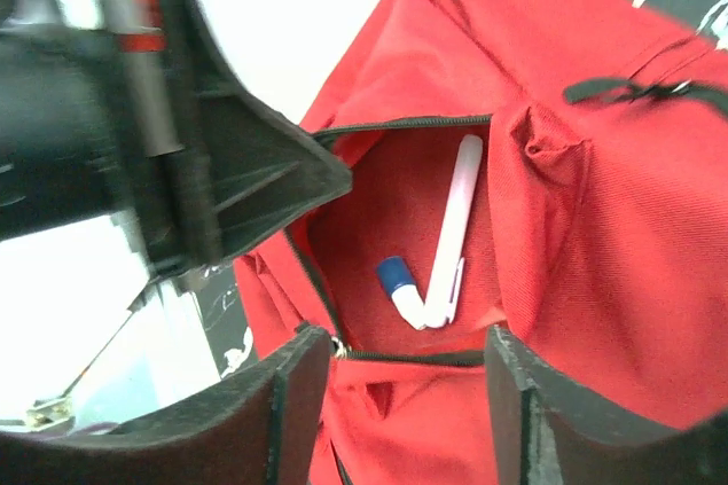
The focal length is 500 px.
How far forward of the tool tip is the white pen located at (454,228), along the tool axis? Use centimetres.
13.4 centimetres
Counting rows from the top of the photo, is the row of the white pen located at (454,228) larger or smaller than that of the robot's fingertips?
smaller
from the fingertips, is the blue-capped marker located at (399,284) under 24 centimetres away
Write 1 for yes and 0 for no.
1
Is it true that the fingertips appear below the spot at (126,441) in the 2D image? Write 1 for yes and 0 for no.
0
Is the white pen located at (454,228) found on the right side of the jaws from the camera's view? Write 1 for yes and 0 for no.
1
